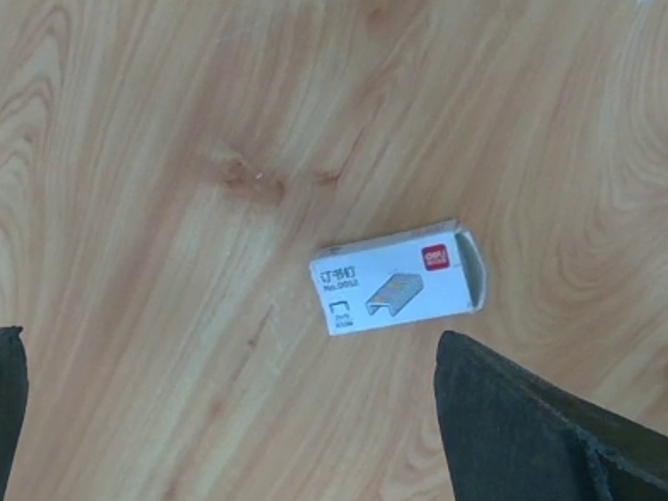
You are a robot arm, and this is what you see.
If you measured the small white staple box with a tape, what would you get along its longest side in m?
0.058 m
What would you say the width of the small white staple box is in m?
0.031 m
